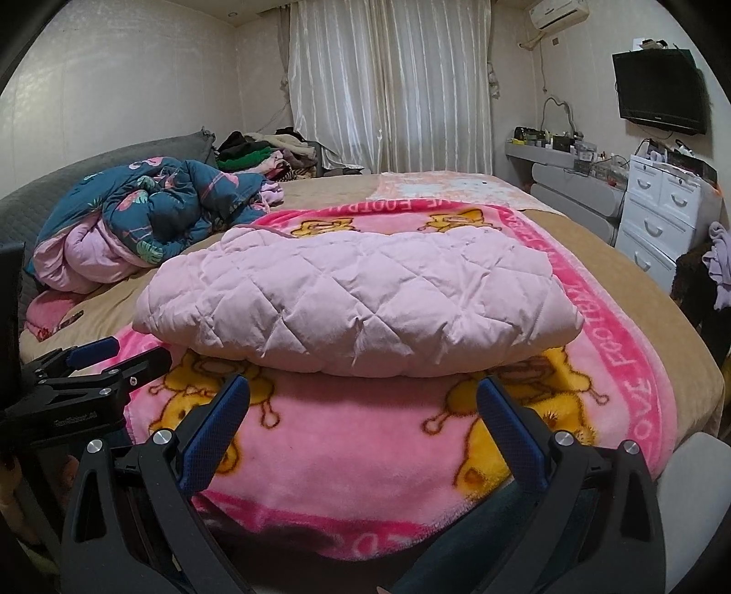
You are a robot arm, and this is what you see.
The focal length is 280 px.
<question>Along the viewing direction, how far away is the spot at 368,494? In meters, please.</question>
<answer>The camera is 0.21 m from the spot at 368,494.</answer>
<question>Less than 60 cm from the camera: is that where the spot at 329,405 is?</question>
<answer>Yes.</answer>
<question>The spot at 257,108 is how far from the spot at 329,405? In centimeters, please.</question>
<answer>approx 335 cm</answer>
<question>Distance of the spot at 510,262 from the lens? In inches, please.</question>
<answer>About 12 in from the camera.</answer>
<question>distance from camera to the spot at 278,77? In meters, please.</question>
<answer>Approximately 2.27 m.</answer>
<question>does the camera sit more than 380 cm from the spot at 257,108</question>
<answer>No.</answer>
